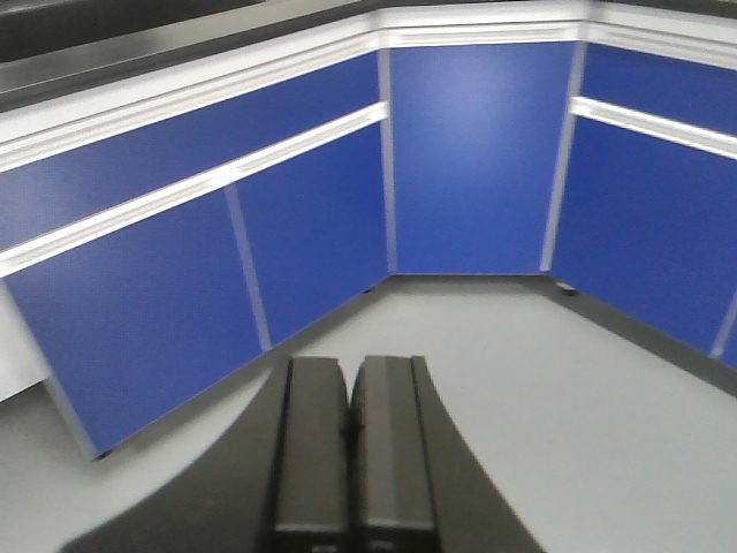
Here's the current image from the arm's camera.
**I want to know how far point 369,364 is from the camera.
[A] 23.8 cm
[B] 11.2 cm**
B

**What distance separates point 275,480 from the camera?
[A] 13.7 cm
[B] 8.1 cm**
B

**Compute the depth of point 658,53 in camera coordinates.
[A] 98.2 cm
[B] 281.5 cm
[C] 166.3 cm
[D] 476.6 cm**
A

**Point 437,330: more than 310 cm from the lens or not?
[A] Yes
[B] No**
B

